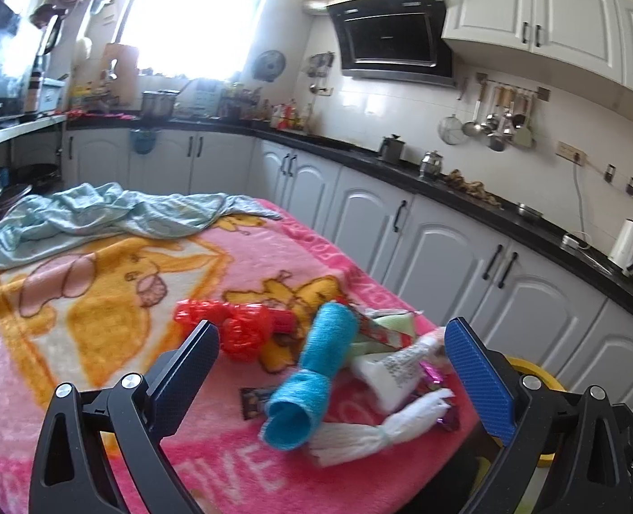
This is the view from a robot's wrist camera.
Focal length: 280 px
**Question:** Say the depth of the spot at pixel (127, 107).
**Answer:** approximately 1.40 meters

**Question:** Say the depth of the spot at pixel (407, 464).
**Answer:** approximately 0.21 meters

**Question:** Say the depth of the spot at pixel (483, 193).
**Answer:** approximately 1.10 meters

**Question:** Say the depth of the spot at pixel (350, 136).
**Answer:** approximately 1.84 meters

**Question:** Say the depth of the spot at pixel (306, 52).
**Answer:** approximately 2.06 meters

